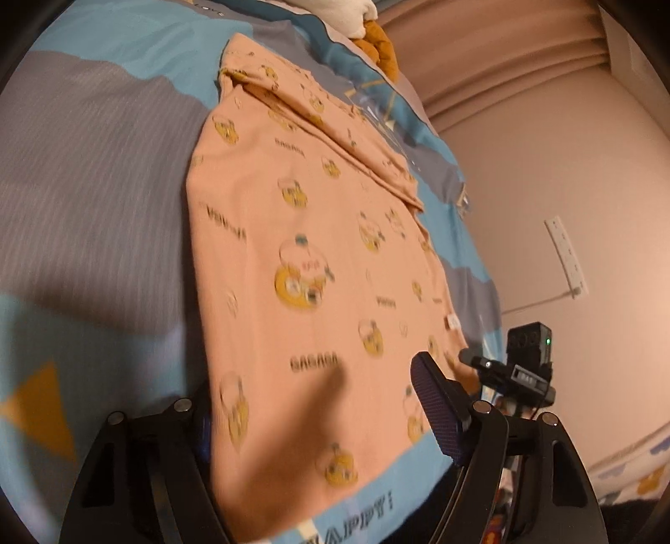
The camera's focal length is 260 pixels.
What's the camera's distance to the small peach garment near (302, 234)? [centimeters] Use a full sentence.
The small peach garment near (302, 234) is at a depth of 15.6 cm.
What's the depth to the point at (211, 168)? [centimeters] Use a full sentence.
The distance from the camera to the point at (211, 168) is 11.6 cm.
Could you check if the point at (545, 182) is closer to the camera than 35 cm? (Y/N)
N
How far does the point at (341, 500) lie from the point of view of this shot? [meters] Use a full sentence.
The point at (341, 500) appears at a camera distance of 0.107 m.
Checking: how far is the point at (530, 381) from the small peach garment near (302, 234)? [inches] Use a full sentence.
A string stretched from the point at (530, 381) to the small peach garment near (302, 234) would measure 12.6 in.
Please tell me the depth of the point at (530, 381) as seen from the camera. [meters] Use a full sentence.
The point at (530, 381) appears at a camera distance of 0.241 m.
